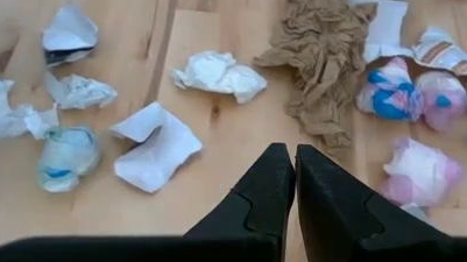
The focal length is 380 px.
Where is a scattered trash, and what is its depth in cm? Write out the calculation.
Position in the image: (69, 158)
Opposite edges: (69, 128), (69, 190)
Apparent size = 190 - 128 = 62 px
Physical size ≈ 4.2 cm
Depth = focal length · physical size / apparent size = 380 · 4.2 / 62 = 25.7 cm
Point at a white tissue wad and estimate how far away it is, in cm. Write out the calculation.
Position in the image: (147, 165)
Opposite edges: (118, 175), (177, 118)
Apparent size = √((177 - 118)² + (175 - 118)²) = 82 px
Physical size ≈ 6.3 cm
Depth = focal length · physical size / apparent size = 380 · 6.3 / 82 = 29.2 cm
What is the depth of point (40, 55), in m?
0.333
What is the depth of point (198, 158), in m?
0.300
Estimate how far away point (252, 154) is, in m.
0.307
